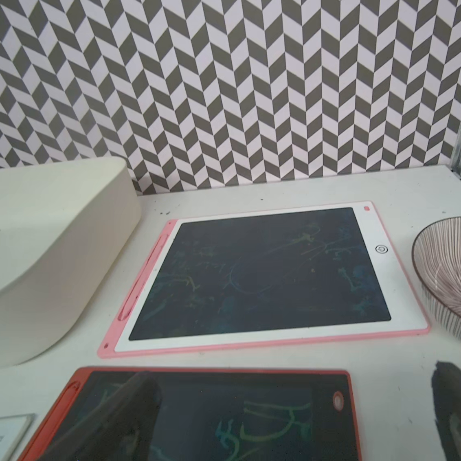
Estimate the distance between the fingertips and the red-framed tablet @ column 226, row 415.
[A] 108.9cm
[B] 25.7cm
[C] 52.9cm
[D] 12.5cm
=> [D] 12.5cm
